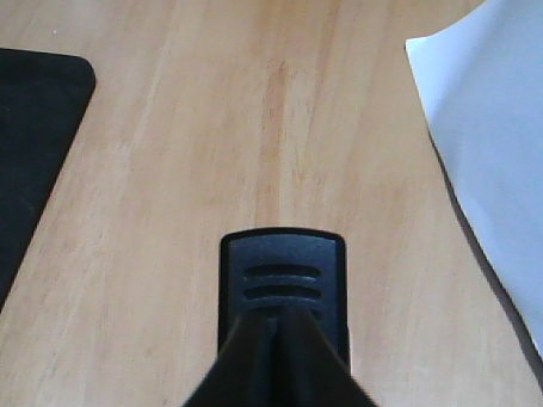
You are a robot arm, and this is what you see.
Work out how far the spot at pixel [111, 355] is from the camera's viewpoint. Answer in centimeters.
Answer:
Estimated at 23 centimeters.
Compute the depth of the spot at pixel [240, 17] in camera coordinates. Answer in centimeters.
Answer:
Around 33 centimeters.
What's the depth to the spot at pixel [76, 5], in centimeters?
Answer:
34 centimeters or so.
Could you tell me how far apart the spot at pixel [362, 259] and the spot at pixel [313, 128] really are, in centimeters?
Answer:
About 7 centimeters.
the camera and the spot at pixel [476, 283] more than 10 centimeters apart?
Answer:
Yes.
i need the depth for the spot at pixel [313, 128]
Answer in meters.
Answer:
I'd estimate 0.28 meters.
